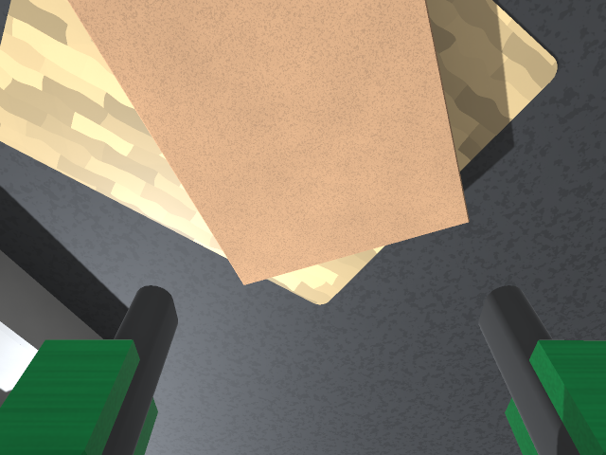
Determine whether the spot at pixel x=58, y=299 or the spot at pixel x=404, y=99 is closer to the camera.
A: the spot at pixel x=58, y=299
B: the spot at pixel x=404, y=99
Answer:
B
Work out how far the box seen at x=291, y=119 is from the camera's viewpoint.
A: 14 centimetres
B: 21 centimetres
C: 31 centimetres
Answer:
B
Which one is more in the foreground, the spot at pixel x=575, y=58 or the spot at pixel x=306, y=3?
A: the spot at pixel x=306, y=3
B: the spot at pixel x=575, y=58
Answer:
A
I'm checking: the spot at pixel x=159, y=191 further than 60 centimetres from the camera?
A: Yes
B: No
Answer:
B
From the camera, how far is the spot at pixel x=56, y=23?
A: 45 centimetres
B: 21 centimetres
C: 200 centimetres
D: 95 centimetres
Answer:
B
For this image, determine the depth of the spot at pixel x=570, y=304.
A: 63 centimetres
B: 16 centimetres
C: 31 centimetres
D: 127 centimetres
Answer:
C
need distance the spot at pixel x=306, y=3 to the box seen at x=291, y=119
A: 3 centimetres
B: 1 centimetre
C: 5 centimetres
D: 10 centimetres
Answer:
C
